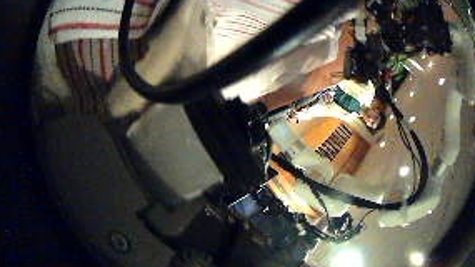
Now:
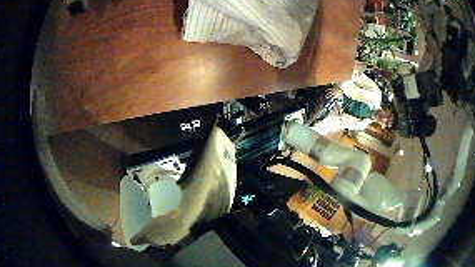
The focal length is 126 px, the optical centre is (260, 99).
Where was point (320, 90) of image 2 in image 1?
hidden
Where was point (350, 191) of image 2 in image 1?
[308, 194]
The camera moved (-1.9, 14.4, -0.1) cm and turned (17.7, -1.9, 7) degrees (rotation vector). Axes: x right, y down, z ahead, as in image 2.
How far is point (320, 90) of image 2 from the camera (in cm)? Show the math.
Same point in image 1: hidden, so can't triangulate
Depth by eye ≈ 99.8 cm
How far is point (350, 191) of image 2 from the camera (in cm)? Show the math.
Same point in image 1: (308, 194)
Lens distortion: too large to triangulate
Depth by eye ≈ 22.3 cm
